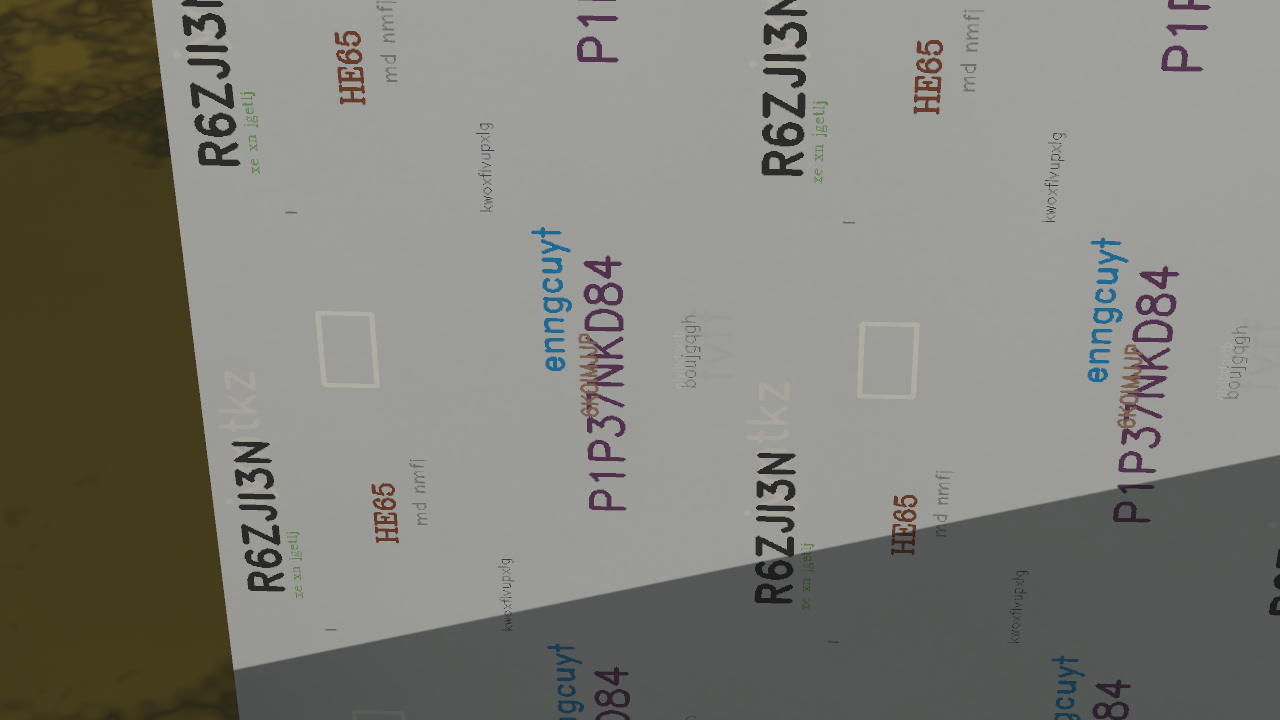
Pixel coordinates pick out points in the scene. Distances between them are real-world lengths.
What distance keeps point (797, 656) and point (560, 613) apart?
0.027 metres

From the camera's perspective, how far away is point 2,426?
596 mm

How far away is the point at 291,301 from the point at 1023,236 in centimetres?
7.5

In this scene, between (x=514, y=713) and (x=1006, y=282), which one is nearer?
(x=1006, y=282)

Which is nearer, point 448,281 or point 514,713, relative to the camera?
point 448,281

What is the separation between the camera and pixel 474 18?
290 millimetres

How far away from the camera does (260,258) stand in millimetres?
308

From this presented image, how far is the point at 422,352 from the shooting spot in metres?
0.314

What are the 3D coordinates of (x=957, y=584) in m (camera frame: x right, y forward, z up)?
(0.034, 0.329, -0.024)

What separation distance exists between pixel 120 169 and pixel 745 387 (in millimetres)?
380

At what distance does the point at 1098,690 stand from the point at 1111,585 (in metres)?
0.015

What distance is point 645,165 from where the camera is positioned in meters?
0.299

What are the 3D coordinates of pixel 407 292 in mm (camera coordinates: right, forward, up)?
(-24, 309, 7)

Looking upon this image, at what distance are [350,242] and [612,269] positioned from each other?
2.7 centimetres

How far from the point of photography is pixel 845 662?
0.337 meters

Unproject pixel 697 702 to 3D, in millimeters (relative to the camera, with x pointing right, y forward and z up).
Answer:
(6, 341, -39)

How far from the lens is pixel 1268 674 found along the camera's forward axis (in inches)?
13.17

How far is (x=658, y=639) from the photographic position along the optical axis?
336 mm

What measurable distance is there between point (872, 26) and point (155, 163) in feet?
1.331

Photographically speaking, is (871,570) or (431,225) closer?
(431,225)

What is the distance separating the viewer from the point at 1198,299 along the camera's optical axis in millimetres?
305
